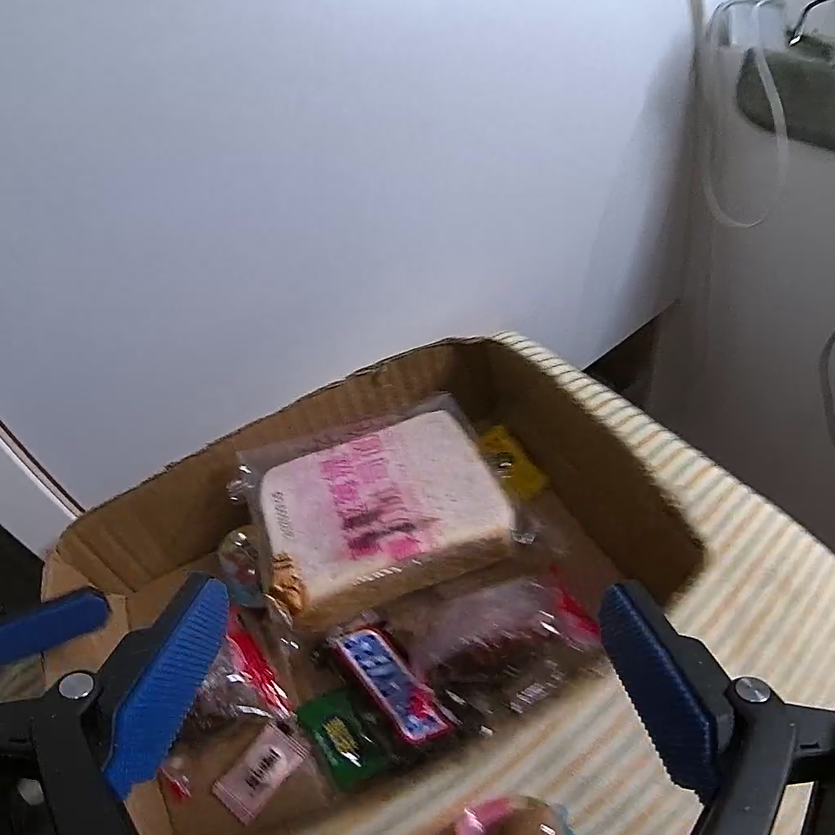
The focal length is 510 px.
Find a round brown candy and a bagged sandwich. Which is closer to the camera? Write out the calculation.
Round brown candy: at (518, 834), depth ≈ 14.1 cm
Bagged sandwich: at (382, 509), depth ≈ 21.2 cm
Depths: 14.1 < 21.2
Closer to the camera: round brown candy
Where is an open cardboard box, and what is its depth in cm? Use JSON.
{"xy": [612, 452], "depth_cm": 19.5}
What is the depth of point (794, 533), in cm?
20.2
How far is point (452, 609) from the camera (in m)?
0.180
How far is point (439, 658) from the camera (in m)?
0.169
